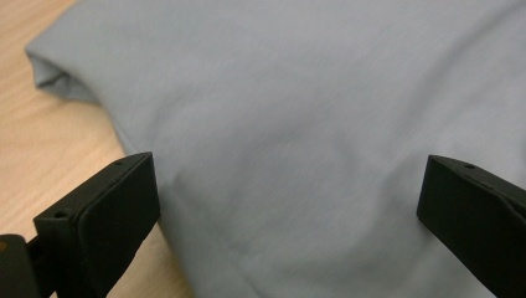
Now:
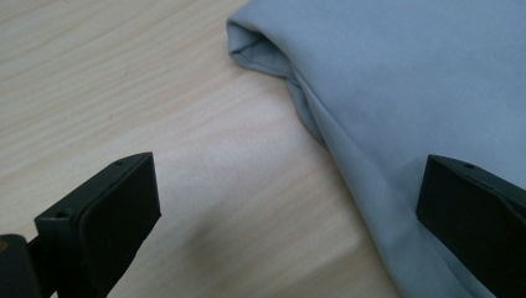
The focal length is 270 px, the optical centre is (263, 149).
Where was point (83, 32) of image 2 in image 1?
out of view
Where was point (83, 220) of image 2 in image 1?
on the gripper
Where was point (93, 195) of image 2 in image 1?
on the gripper
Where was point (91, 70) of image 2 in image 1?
out of view
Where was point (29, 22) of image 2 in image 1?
out of view
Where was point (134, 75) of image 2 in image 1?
out of view
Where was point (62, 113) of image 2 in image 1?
out of view
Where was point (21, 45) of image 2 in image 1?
out of view
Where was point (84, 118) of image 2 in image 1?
out of view
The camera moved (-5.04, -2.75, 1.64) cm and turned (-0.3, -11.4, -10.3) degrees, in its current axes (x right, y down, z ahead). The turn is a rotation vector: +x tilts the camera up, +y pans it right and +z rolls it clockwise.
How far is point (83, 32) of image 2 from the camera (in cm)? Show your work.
Match in image 1: out of view, so can't triangulate
Depth by eye ≈ 16.3 cm
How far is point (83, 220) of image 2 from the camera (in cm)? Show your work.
Match in image 1: it moves with the camera, so can't triangulate
Depth by eye ≈ 5.7 cm
